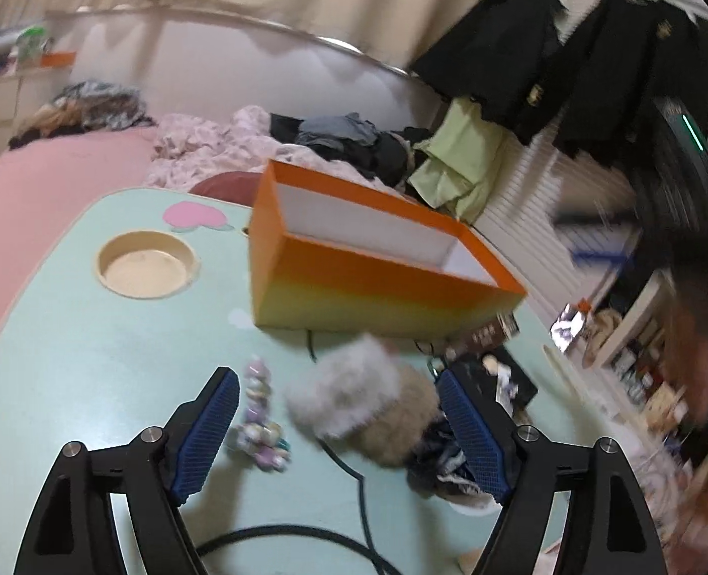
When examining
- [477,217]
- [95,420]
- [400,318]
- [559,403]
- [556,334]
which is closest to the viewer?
[95,420]

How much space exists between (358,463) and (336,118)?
1.257m

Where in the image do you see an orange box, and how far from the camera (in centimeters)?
[380, 292], 19.4 centimeters

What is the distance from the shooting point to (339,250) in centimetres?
16.0

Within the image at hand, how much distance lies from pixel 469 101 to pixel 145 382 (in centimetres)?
125.9

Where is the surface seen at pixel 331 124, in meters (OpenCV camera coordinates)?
(-0.082, -0.630, 1.074)

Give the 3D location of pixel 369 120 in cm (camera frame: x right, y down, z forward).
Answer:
(8.3, -78.5, 130.8)

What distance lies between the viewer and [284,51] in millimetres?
1001

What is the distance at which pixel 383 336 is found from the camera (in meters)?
0.233

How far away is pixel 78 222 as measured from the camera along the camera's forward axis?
177 millimetres

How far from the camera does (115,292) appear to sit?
154 mm

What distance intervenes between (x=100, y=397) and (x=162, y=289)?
9.3 centimetres

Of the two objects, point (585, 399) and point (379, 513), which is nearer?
point (379, 513)

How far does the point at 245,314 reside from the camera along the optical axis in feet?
0.633

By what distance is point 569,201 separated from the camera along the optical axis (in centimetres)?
78.2

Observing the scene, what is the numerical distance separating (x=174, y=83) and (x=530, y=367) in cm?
149.3

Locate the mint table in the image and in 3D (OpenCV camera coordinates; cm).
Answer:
[88, 357], at (-13.9, 3.8, 11.5)

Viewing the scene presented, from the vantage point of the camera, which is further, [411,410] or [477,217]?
[477,217]

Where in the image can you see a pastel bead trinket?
(258, 418)

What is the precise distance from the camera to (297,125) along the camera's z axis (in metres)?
1.031
